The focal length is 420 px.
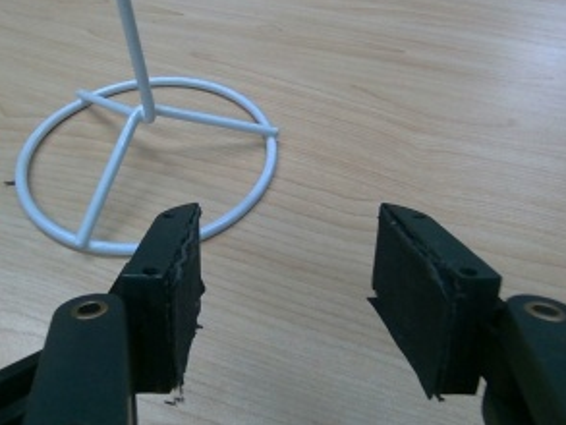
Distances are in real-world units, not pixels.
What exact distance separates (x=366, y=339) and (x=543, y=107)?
0.200m

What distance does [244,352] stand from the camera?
0.507 feet

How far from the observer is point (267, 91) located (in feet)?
0.868

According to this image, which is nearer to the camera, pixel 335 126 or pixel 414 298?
pixel 414 298

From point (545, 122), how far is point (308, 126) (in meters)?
0.140

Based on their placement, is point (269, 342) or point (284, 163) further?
point (284, 163)

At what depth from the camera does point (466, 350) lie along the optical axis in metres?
0.075

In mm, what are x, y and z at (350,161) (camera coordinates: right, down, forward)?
(35, -27, 225)

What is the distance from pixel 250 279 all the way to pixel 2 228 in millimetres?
117

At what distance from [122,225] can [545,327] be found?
169 mm

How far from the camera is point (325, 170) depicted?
0.220 metres

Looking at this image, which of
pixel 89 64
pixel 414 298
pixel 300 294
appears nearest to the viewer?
pixel 414 298

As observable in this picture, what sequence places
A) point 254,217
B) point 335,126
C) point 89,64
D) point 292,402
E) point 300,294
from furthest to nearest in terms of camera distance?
point 89,64
point 335,126
point 254,217
point 300,294
point 292,402

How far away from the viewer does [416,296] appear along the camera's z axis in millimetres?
84

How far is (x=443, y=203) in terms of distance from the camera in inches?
8.22

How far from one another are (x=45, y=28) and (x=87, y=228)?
22.6 cm

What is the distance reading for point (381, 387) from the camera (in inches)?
5.90

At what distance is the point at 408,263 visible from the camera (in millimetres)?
87

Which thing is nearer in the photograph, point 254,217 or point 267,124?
point 254,217

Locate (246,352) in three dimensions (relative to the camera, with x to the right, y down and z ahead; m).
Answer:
(-0.014, 0.052, 0.155)

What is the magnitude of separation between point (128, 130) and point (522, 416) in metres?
0.182

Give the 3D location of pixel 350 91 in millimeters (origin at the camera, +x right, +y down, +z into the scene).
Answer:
(42, -76, 268)

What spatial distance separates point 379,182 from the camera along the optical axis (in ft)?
0.709
